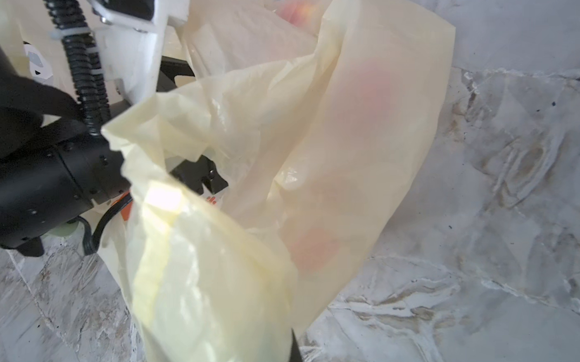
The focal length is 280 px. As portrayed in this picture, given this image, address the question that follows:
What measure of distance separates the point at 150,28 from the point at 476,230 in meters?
0.266

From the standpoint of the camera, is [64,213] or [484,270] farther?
[484,270]

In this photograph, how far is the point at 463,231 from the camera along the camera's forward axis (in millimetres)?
233

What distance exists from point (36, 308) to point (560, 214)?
647 mm

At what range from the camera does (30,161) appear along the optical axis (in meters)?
0.147

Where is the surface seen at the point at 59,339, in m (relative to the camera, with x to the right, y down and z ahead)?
(-0.323, 0.207, 0.371)

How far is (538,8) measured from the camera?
26.6cm

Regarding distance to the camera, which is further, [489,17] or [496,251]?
[489,17]

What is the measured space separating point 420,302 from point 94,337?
0.392 metres

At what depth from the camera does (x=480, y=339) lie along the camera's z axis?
208 millimetres

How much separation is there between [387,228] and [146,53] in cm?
22.4

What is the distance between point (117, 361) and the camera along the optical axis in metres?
0.323

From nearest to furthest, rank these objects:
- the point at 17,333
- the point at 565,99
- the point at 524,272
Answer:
the point at 524,272 < the point at 565,99 < the point at 17,333

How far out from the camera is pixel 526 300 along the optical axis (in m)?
0.205

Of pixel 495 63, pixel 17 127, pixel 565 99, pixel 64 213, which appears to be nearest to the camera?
pixel 17 127

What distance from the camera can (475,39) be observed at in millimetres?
279

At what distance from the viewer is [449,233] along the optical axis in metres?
0.237

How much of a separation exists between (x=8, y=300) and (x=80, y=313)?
0.201m

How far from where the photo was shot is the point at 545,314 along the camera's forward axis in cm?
19.9

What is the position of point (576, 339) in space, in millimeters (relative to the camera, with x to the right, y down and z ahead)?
(189, 98, 190)

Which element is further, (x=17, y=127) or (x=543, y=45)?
(x=543, y=45)

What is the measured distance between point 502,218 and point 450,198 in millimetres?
38

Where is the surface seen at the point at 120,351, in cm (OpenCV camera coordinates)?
(-20.6, 19.3, 32.6)
